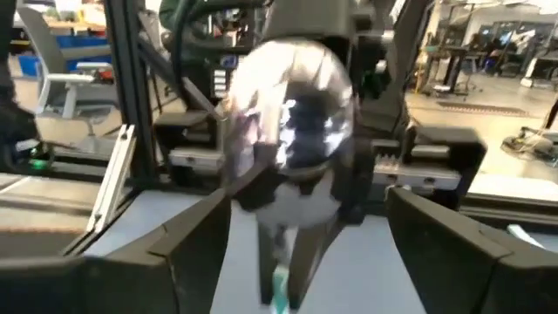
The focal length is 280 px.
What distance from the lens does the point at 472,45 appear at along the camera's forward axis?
158.27 inches

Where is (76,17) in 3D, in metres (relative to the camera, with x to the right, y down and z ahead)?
(-2.387, -1.631, 3.341)

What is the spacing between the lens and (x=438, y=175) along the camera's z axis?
14.2 centimetres

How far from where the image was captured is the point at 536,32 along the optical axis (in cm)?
386.6

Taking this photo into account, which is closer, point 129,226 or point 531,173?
point 129,226

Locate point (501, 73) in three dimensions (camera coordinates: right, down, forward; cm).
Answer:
(323.1, -118.6, 407.9)

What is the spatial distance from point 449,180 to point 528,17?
527.3 cm

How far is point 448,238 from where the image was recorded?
72 mm

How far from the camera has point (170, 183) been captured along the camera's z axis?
448mm

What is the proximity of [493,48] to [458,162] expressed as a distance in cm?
509.8

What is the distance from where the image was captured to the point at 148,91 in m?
0.404

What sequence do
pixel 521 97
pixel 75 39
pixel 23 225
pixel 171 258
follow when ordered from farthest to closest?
1. pixel 521 97
2. pixel 75 39
3. pixel 23 225
4. pixel 171 258

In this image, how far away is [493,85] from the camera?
168.52 inches

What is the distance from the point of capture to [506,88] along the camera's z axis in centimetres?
415.5

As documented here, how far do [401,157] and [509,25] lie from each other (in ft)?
16.964

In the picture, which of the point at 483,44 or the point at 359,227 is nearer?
the point at 359,227

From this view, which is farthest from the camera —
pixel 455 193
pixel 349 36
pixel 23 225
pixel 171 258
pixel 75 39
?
pixel 75 39

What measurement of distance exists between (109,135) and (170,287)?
119.42 inches

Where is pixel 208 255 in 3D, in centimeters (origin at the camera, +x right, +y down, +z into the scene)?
(-2.0, 2.9, 8.4)

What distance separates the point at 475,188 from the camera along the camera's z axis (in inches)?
19.12

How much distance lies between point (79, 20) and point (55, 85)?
208.3 cm

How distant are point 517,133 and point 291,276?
4216 millimetres

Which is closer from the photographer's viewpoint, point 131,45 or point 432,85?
point 131,45
